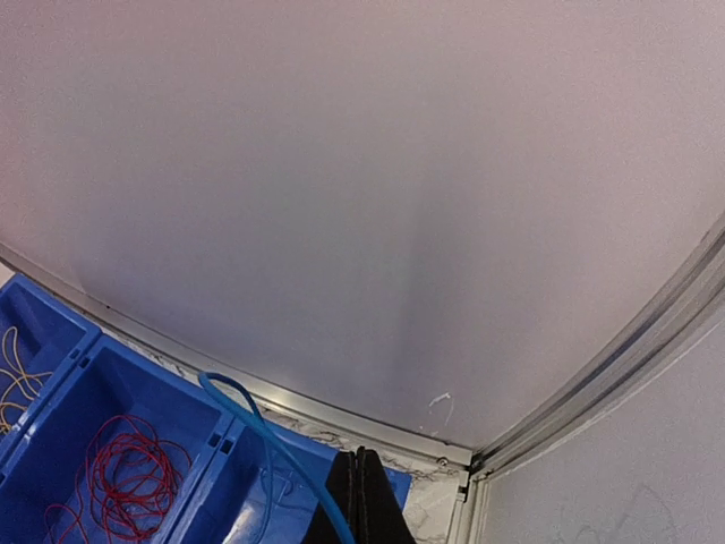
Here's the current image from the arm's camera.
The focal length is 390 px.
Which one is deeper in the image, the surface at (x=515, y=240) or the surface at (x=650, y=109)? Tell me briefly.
I'd go with the surface at (x=515, y=240).
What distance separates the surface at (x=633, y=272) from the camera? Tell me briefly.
That's 22.1 centimeters.
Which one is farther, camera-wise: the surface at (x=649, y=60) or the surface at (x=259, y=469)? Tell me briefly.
The surface at (x=259, y=469) is the farther one.
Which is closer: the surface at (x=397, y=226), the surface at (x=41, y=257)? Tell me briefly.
The closer one is the surface at (x=397, y=226).
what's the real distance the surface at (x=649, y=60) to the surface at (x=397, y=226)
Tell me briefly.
Around 18.5 centimeters.
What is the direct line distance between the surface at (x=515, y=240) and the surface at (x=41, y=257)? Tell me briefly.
That's roughly 59.9 centimeters.
